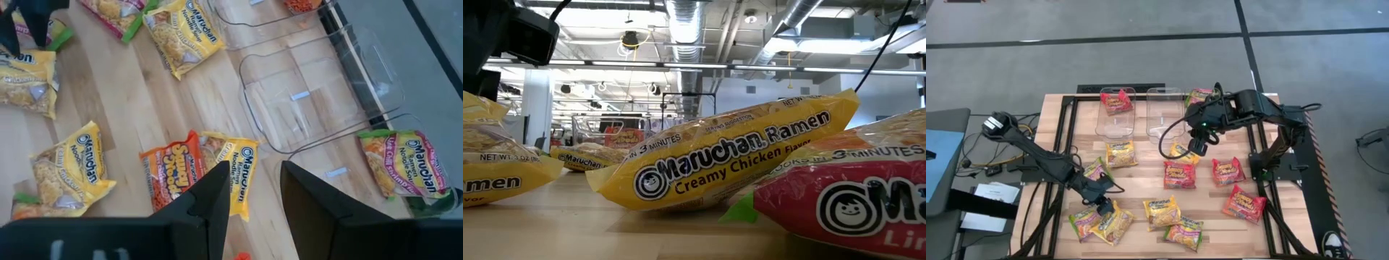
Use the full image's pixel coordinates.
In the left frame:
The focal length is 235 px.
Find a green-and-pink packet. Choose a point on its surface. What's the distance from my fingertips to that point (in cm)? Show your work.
Where the fingertips would meet: at (256, 171), depth: about 10.9 cm
Green-and-pink packet: at (401, 162), depth: about 39.8 cm
Ahead = object depth - fingertip depth = 39.8 - 10.9 = 28.9 cm
Right of the fingertips: about 27.9 cm
Down from the fingertips: about 3.5 cm
Straight-line distance = sqrt(ahead^2 + right^2 + down^2) = sqrt(28.9^2 + 27.9^2 + 3.5^2) = 40.3 cm
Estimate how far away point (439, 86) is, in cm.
149.5
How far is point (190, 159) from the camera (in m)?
0.376
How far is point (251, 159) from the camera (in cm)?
40.9
